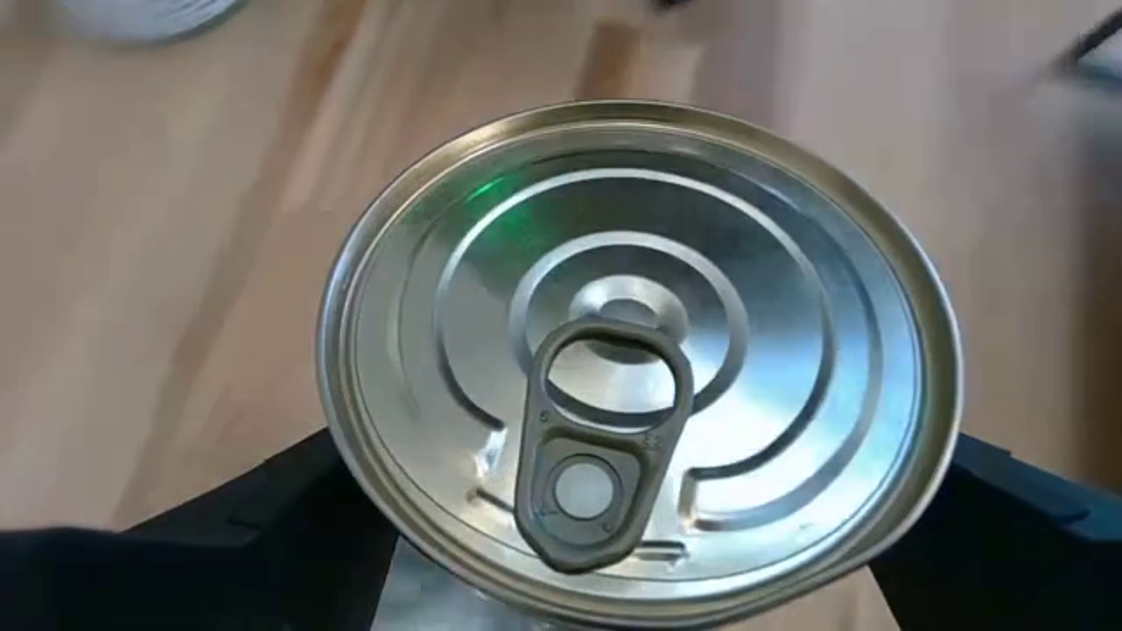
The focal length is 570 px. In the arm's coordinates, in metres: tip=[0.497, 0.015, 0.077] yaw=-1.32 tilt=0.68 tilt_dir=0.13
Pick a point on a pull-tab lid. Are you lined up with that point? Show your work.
Pull-tab lid: pixel (642, 356)
Going straight down, the gripper lands at: (624, 412)
Gap right in the image ≈ -0.005 m, ignoring height (the point only appears right of the landing spot because of the viewpoint)
Gap up in the image ≈ 0.002 m
Image right, in the arm's axes = (cos(yaw), sin(yaw)) = (cos(-1.32), sin(-1.32)) = (0.248, -0.969)
Image up, in the arm's axes = (-sin(yaw), cos(yaw)) = (0.969, 0.248)
Move = gap right * image right + gap up * image up = -0.005 * (0.248, -0.969) + 0.002 * (0.969, 0.248) = (0.001, 0.005) m
Target = tip + move = (0.497, 0.015) + (0.001, 0.005) = (0.498, 0.020) m
Length of the move = sqrt(0.001^2 + 0.005^2) = 0.005 m
Lined up (within 0.02 m)? 0.005 < 0.02, so yes
